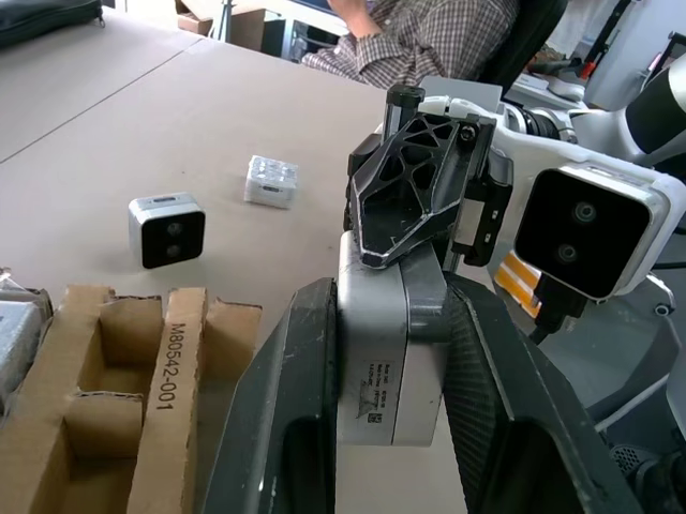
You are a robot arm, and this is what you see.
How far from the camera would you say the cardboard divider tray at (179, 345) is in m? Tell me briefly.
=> Around 0.179 m.
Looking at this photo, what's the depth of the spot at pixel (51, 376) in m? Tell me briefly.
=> 0.156 m.
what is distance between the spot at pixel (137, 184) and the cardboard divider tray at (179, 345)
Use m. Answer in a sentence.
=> It's about 0.187 m.
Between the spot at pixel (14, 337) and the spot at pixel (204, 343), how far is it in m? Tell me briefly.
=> About 0.072 m, straight-line.
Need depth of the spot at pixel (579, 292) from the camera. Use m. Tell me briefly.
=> Depth: 0.161 m.
